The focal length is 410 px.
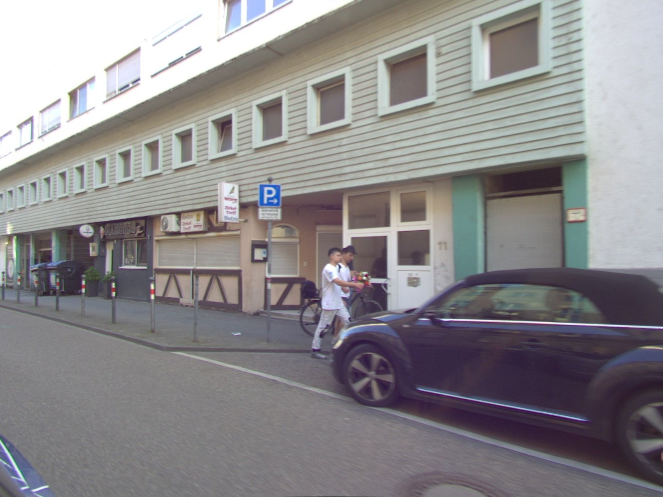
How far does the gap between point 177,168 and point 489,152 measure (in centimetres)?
938

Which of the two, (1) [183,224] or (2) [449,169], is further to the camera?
(1) [183,224]

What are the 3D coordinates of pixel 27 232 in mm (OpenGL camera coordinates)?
(-15599, 794, -21329)

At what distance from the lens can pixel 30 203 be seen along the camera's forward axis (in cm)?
2097

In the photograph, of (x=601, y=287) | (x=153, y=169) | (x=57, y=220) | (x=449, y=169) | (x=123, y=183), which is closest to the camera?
(x=601, y=287)

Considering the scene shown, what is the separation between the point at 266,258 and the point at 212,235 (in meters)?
2.00

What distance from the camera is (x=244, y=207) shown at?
11.0 metres

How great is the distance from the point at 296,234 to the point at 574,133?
7.20m

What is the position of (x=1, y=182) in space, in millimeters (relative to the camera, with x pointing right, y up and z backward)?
(-19440, 3824, -24521)

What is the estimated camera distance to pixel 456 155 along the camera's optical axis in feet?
23.5

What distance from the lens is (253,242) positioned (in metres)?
10.9

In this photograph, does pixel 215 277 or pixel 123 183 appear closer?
pixel 215 277

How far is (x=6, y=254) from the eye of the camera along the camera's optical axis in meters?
25.6

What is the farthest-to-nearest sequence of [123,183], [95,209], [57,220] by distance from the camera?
[57,220] → [95,209] → [123,183]

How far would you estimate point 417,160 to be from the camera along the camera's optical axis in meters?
7.62

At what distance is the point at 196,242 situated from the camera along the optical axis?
12748 mm

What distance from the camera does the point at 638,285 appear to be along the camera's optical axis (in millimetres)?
3167

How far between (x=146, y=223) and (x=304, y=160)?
7684mm

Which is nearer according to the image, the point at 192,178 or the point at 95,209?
the point at 192,178

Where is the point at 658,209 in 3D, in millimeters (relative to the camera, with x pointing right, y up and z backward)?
(4433, 509, -5568)

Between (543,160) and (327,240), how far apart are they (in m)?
6.11

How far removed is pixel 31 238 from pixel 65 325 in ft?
50.0

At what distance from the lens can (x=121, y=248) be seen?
15.7 meters
